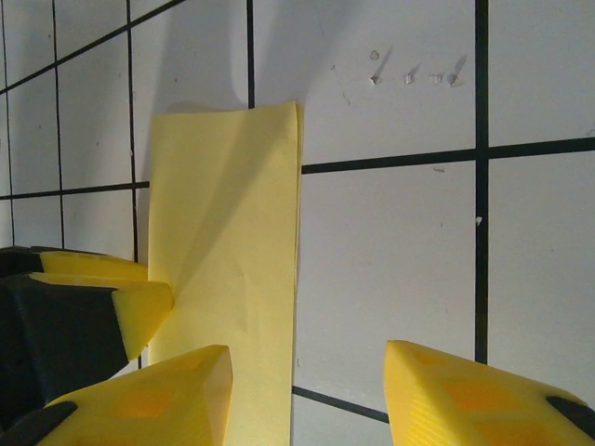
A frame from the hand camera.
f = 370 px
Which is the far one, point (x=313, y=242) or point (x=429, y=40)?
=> point (x=313, y=242)
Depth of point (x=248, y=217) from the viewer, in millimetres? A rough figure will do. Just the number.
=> 180
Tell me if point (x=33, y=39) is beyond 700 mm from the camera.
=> No
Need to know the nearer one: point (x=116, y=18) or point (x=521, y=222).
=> point (x=521, y=222)
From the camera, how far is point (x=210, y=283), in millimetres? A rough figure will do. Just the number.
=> 196
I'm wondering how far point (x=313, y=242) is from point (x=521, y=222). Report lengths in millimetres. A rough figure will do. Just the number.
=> 78
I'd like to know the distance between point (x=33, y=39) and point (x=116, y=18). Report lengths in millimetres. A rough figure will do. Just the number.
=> 125
